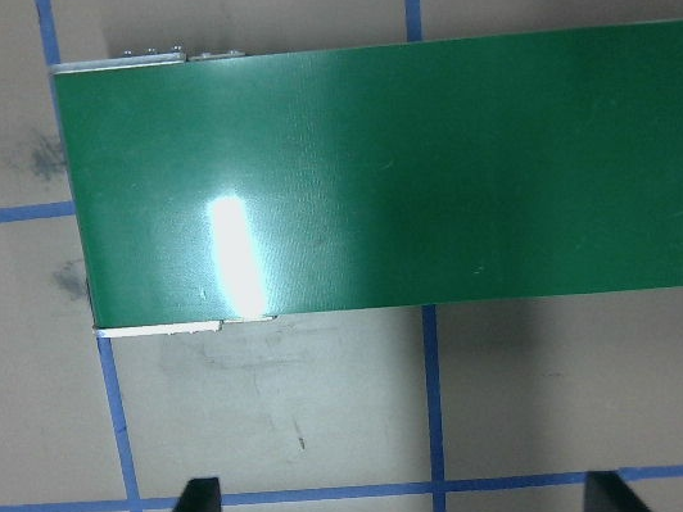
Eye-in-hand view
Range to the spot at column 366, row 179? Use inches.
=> Approx. 13.7 inches
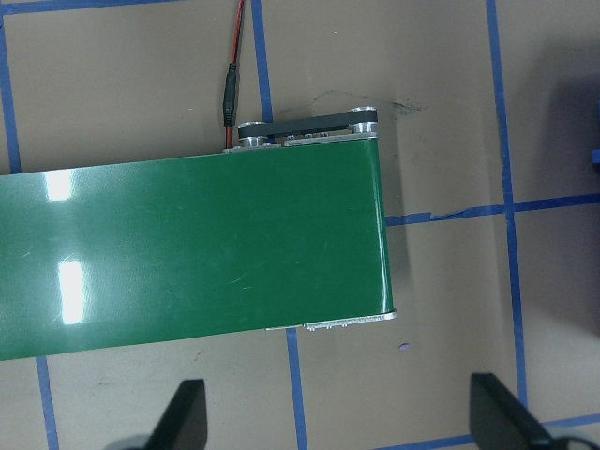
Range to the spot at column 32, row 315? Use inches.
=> Approx. 13.7 inches
